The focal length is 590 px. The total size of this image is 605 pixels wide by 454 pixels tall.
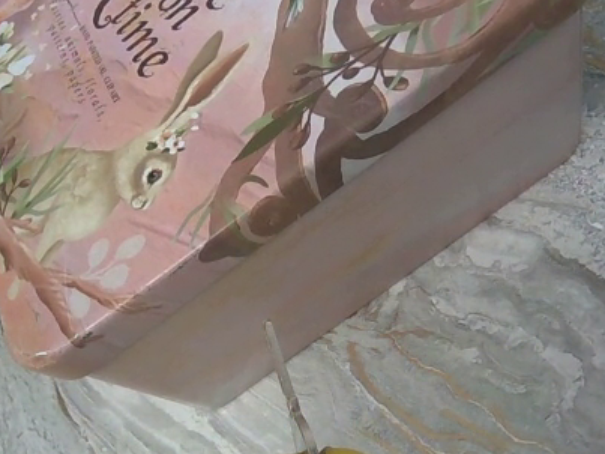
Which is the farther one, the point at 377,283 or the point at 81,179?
the point at 377,283

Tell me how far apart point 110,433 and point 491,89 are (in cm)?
18.9

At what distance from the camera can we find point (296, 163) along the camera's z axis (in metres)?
0.140

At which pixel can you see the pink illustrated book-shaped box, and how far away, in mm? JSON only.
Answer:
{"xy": [279, 127], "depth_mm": 146}

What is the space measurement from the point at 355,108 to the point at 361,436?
10.9 centimetres

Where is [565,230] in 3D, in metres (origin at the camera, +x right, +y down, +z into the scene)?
(0.087, 0.001, 0.192)

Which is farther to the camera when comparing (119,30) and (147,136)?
(119,30)

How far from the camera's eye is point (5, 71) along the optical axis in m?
0.207

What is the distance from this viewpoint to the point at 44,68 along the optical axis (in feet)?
0.650

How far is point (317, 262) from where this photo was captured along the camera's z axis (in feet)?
0.562

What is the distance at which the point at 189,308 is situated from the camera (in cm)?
15.7

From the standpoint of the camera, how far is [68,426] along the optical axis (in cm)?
23.9

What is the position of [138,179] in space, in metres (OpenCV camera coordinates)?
(-0.044, -0.012, 0.158)

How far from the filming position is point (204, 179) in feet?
0.488

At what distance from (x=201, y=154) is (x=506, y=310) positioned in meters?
0.109

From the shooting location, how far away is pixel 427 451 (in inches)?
7.07

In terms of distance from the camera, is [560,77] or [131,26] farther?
[131,26]

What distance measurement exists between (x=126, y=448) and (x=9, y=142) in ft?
0.397

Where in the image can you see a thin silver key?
[294, 411]
